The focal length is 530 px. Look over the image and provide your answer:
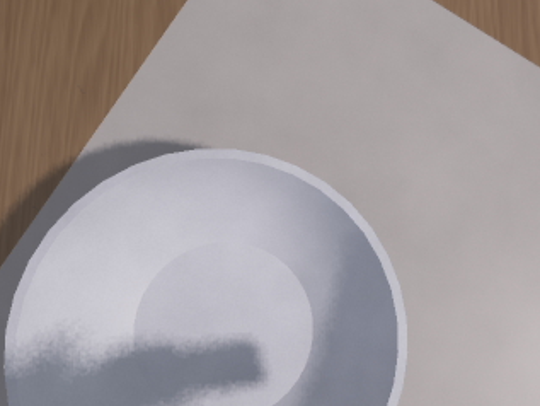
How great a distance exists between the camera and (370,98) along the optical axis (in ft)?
0.67

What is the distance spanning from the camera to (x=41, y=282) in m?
0.17

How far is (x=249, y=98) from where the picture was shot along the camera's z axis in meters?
0.21

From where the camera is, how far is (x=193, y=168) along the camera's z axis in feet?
0.57

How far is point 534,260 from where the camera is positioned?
0.20m

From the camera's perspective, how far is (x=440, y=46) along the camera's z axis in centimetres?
20.7

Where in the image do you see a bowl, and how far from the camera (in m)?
(203, 345), 0.192 m

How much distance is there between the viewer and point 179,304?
7.63 inches
